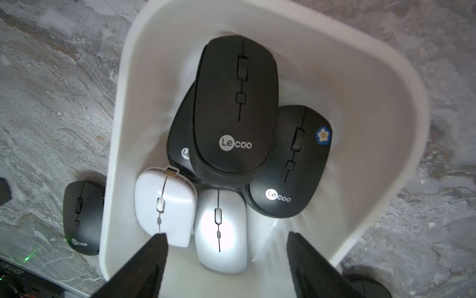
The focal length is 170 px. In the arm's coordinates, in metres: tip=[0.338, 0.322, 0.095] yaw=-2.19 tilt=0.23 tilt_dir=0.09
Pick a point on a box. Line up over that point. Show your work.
Box: pixel (110, 180)
Going straight down, the gripper lands at: (239, 187)
Offset right in the image ≈ -0.084 m
Offset up in the image ≈ 0.023 m
Image right, in the arm's axes = (cos(yaw), sin(yaw)) = (cos(-2.19), sin(-2.19)) = (-0.580, -0.814)
Image up, in the arm's axes = (-sin(yaw), cos(yaw)) = (0.814, -0.580)
Move = offset right · image right + offset up · image up = -0.084 · (-0.580, -0.814) + 0.023 · (0.814, -0.580) = (0.067, 0.055) m
Target = tip + move = (0.338, 0.322) + (0.067, 0.055) = (0.405, 0.377) m
Length of the move = √(0.067² + 0.055²) = 0.087 m
Lined up already (within 0.02 m)? 0.087 ≥ 0.02, so no
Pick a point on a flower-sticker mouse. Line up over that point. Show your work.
Flower-sticker mouse: pixel (290, 165)
Going straight down, the gripper lands at: (239, 187)
Offset right in the image ≈ 0.040 m
Offset up in the image ≈ 0.026 m
Image right, in the arm's axes = (cos(yaw), sin(yaw)) = (cos(-2.19), sin(-2.19)) = (-0.580, -0.814)
Image up, in the arm's axes = (-sin(yaw), cos(yaw)) = (0.814, -0.580)
Move = offset right · image right + offset up · image up = 0.040 · (-0.580, -0.814) + 0.026 · (0.814, -0.580) = (-0.002, -0.048) m
Target = tip + move = (0.338, 0.322) + (-0.002, -0.048) = (0.336, 0.274) m
Length of the move = √((-0.002)² + (-0.048)²) = 0.048 m
Lined up already (within 0.02 m)? 0.048 ≥ 0.02, so no
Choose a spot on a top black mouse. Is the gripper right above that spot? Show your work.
Top black mouse: pixel (237, 108)
Going straight down, the gripper lands at: (239, 187)
Offset right in the image ≈ 0.001 m
Offset up in the image ≈ 0.068 m
Image right, in the arm's axes = (cos(yaw), sin(yaw)) = (cos(-2.19), sin(-2.19)) = (-0.580, -0.814)
Image up, in the arm's axes = (-sin(yaw), cos(yaw)) = (0.814, -0.580)
Move = offset right · image right + offset up · image up = 0.001 · (-0.580, -0.814) + 0.068 · (0.814, -0.580) = (0.055, -0.040) m
Target = tip + move = (0.338, 0.322) + (0.055, -0.040) = (0.393, 0.282) m
Length of the move = √(0.055² + (-0.040)²) = 0.068 m
Lined up (within 0.02 m)? 0.068 ≥ 0.02, so no
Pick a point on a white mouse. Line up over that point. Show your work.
White mouse: pixel (165, 204)
Going straight down, the gripper lands at: (239, 187)
Offset right in the image ≈ -0.058 m
Offset up in the image ≈ -0.006 m
Image right, in the arm's axes = (cos(yaw), sin(yaw)) = (cos(-2.19), sin(-2.19)) = (-0.580, -0.814)
Image up, in the arm's axes = (-sin(yaw), cos(yaw)) = (0.814, -0.580)
Move = offset right · image right + offset up · image up = -0.058 · (-0.580, -0.814) + (-0.006) · (0.814, -0.580) = (0.029, 0.051) m
Target = tip + move = (0.338, 0.322) + (0.029, 0.051) = (0.367, 0.373) m
Length of the move = √(0.029² + 0.051²) = 0.059 m
Lined up already (within 0.02 m)? 0.059 ≥ 0.02, so no
